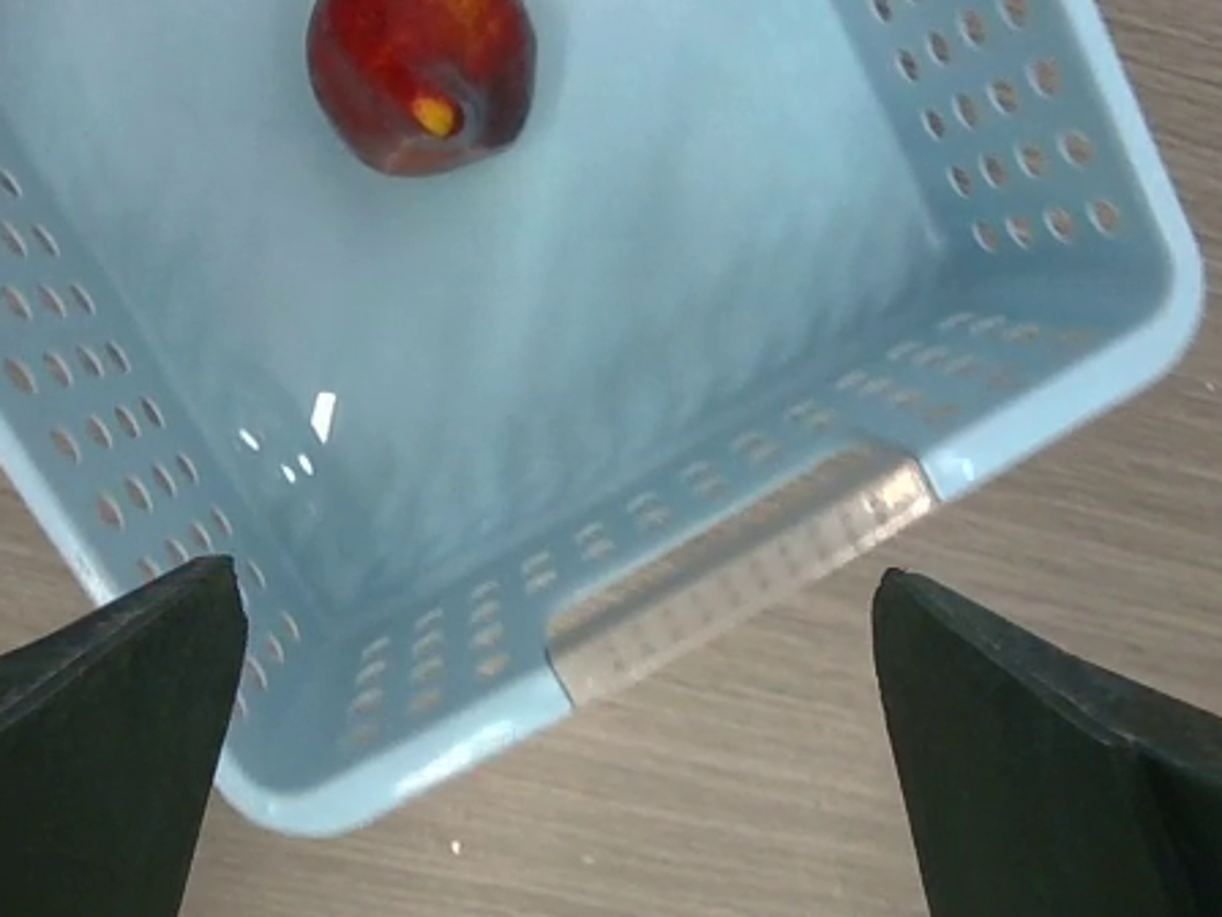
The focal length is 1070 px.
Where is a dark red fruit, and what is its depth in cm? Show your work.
Position in the image: (421, 50)
Endpoints: (313, 90), (528, 18)
Span in the image = √((528 − 313)² + (90 − 18)²) = 227 px
Real span ≈ 4.9 cm
Distance = focal length × real span / span in the image = 1070 × 4.9 / 227 = 23.1 cm
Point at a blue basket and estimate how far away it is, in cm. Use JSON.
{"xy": [1035, 105], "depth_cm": 21.2}
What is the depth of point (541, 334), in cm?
27.2
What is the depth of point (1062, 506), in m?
0.291
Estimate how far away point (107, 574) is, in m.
0.191
